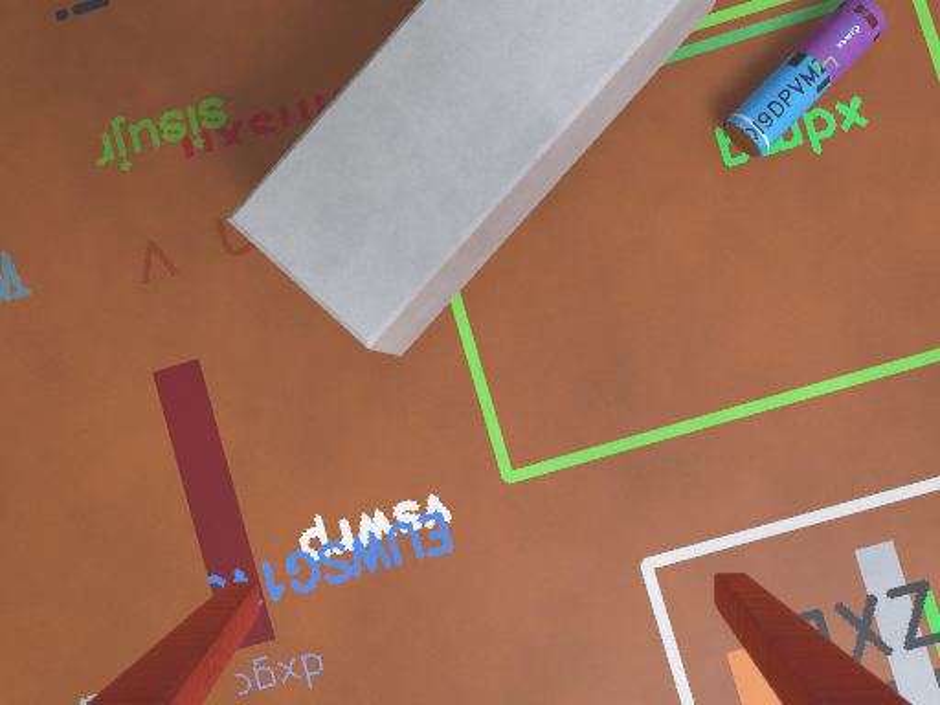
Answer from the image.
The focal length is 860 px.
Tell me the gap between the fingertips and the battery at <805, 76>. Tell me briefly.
Distance from the fingertips to the battery at <805, 76>: 17.5 centimetres.
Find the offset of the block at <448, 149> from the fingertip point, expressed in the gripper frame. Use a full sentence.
My fingers reach the block at <448, 149> once I move 0.8 centimetres to the left, 8.3 centimetres up and 6.8 centimetres forward.
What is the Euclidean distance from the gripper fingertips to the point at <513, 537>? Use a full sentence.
The Euclidean distance from the gripper fingertips to the point at <513, 537> is 11.0 centimetres.
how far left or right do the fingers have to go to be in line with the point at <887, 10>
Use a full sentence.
I need to move sideways to line up with the point at <887, 10>, and the move is 11.8 centimetres to the right.
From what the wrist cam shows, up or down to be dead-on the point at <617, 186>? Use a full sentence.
In the gripper's camera frame, the direction toward the point at <617, 186> is up.
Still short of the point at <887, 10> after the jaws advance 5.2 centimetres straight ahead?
Yes.
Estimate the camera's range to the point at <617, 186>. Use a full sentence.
The depth of the point at <617, 186> is 25.5 centimetres.
